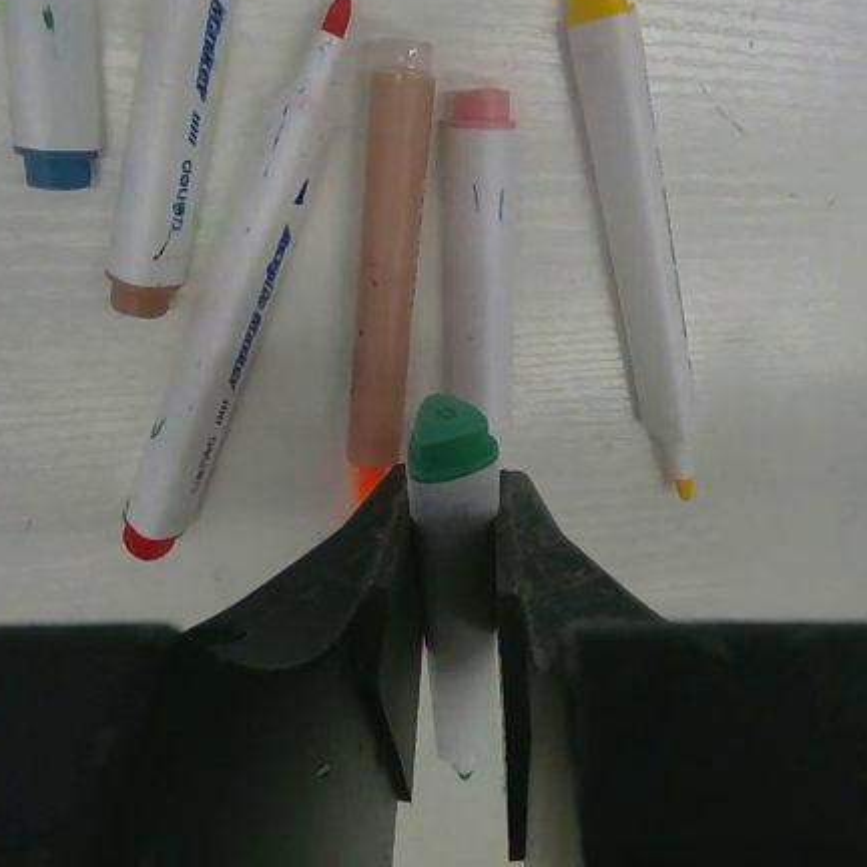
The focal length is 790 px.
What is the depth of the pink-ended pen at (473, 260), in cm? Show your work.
True size: about 1.4 cm
Opposite edges: (442, 260), (512, 262)
Apparent size = sqrt((512 - 442)^2 + (262 - 260)^2) = 70 px
Depth = focal length * true size / apparent size = 790 * 1.4 / 70 = 15.8 cm
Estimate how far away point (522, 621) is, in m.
0.08
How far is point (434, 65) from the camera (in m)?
0.14
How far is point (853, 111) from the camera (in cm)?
16.4
